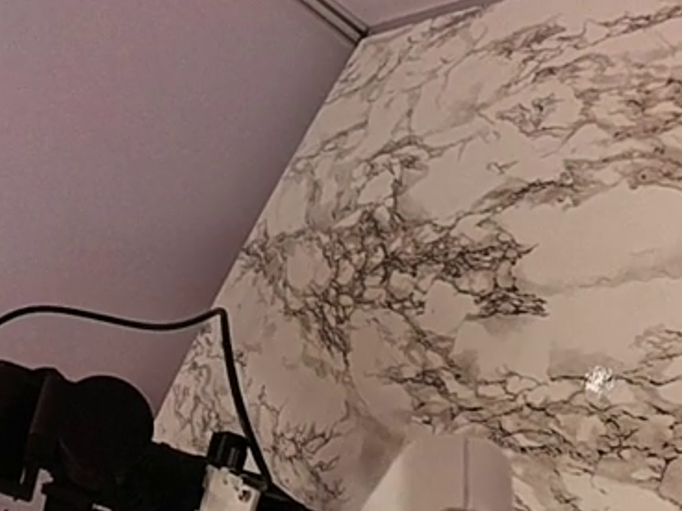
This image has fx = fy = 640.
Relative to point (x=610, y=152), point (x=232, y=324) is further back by 0.365 m.
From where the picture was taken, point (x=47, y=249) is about 0.815 m away.
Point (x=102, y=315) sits 0.855 m from the camera.
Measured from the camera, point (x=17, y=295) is 0.802 m away.
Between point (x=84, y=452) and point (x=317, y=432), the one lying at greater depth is point (x=317, y=432).
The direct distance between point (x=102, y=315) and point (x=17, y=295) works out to 0.125 m.
